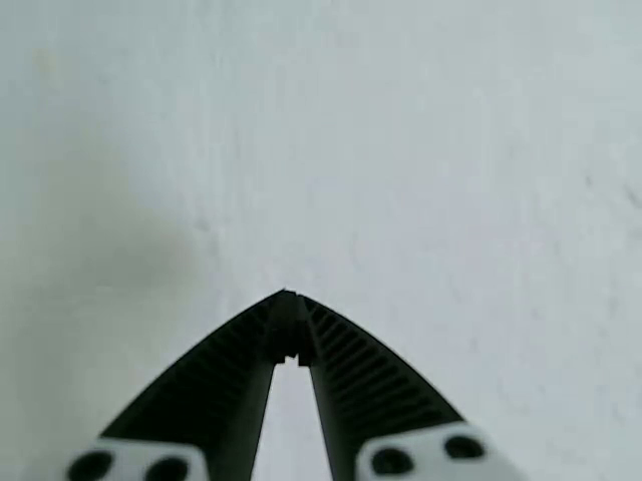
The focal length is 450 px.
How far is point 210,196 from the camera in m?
0.25

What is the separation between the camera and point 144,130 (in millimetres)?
264

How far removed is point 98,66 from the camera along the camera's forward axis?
0.899 feet

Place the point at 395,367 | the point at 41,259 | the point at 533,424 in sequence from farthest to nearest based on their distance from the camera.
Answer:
1. the point at 41,259
2. the point at 533,424
3. the point at 395,367

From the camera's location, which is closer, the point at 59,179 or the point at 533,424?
the point at 533,424

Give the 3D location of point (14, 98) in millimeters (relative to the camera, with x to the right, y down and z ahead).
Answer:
(-189, -88, 280)

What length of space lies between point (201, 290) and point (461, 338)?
0.454ft

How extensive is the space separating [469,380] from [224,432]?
6.60 inches

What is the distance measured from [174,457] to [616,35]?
0.27m

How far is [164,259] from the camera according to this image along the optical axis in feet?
0.83

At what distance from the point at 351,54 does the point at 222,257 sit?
0.434 ft

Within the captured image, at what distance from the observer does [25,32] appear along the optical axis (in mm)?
286

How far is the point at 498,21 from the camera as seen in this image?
0.24 m

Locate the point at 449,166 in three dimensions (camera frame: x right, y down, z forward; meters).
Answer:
(0.067, -0.039, 0.235)

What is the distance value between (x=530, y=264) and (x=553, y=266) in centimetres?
1.1

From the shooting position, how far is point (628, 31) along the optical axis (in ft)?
0.75

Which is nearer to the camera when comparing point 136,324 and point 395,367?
point 395,367

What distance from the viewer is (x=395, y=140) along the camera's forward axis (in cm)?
24.1

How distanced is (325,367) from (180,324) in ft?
0.55

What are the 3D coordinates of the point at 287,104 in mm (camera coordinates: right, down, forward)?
(-18, -76, 253)

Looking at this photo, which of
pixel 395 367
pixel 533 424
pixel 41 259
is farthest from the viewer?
pixel 41 259

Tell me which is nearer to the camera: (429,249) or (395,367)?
(395,367)

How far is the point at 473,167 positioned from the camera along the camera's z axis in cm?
23.3
